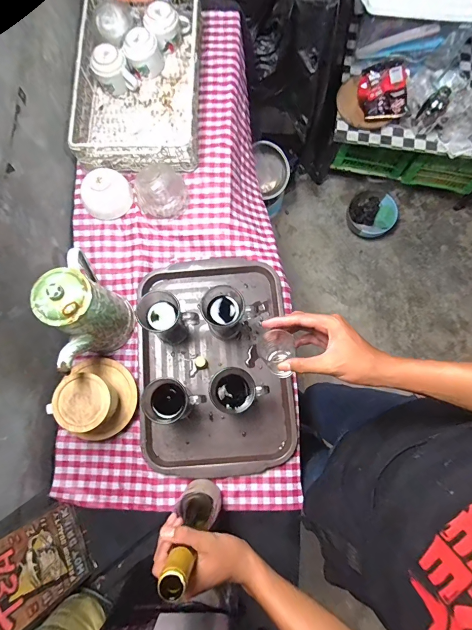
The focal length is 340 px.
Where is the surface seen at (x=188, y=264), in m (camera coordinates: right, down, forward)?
(-0.105, -0.108, 0.746)

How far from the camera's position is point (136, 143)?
2.629 ft

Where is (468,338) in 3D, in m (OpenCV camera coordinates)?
(0.998, 0.108, 1.489)

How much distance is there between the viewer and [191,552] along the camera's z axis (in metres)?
0.38

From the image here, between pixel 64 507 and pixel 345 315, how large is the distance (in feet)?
4.13

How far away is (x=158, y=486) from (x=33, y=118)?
73.8 centimetres

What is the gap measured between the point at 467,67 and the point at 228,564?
1785mm

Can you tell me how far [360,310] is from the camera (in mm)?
1508

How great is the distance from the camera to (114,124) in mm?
817

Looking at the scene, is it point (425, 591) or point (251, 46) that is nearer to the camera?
point (425, 591)

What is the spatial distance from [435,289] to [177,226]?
4.244 feet

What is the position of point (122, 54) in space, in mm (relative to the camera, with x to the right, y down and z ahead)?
(-260, -589, 796)

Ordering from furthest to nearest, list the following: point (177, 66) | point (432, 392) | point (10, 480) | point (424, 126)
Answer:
point (424, 126) > point (177, 66) > point (10, 480) > point (432, 392)

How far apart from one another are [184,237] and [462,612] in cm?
70.7

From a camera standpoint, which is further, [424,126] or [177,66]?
[424,126]

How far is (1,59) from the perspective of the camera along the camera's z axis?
1.834 feet

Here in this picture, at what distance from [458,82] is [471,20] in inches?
6.72

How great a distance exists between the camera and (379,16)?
115.5 centimetres

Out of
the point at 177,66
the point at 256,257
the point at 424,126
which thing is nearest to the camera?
the point at 256,257

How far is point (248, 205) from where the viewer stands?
82.6 cm

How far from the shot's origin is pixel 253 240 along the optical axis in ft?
2.53

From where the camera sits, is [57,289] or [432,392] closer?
[432,392]

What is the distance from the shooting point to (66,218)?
754 millimetres
